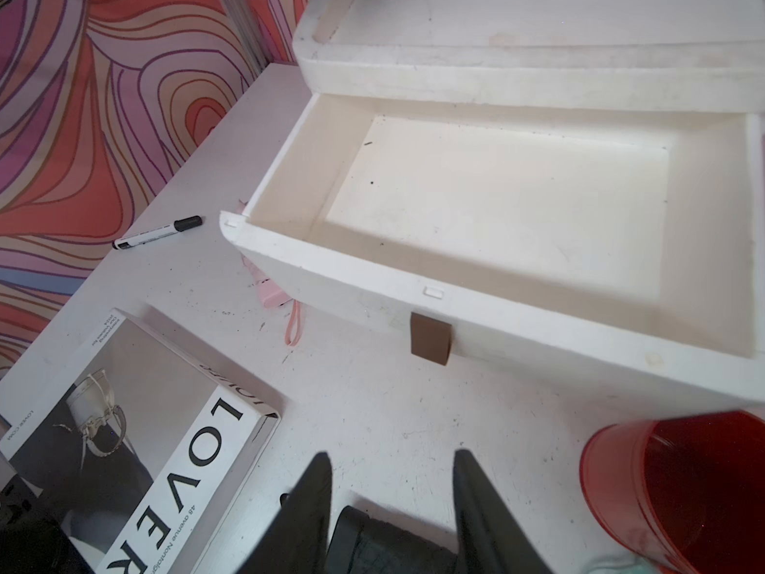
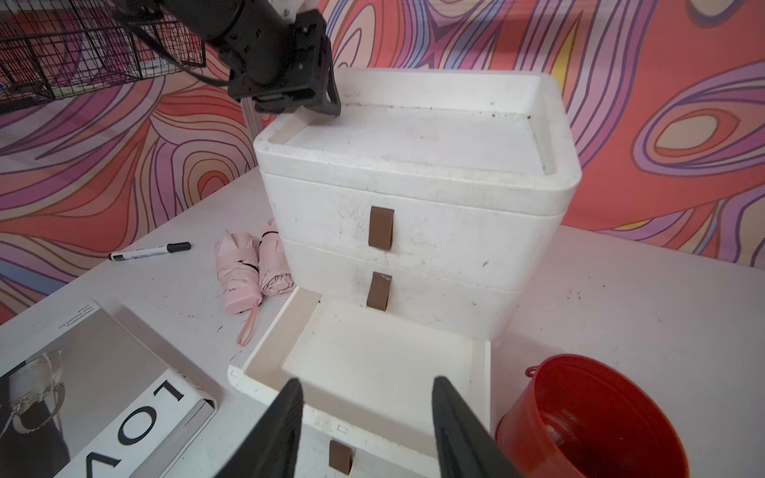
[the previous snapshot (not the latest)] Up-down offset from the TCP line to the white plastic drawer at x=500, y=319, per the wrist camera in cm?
up: 1.0
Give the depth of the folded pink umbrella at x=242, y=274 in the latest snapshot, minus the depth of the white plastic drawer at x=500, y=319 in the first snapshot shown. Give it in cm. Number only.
29.1
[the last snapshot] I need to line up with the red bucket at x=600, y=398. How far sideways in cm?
right: 20.7
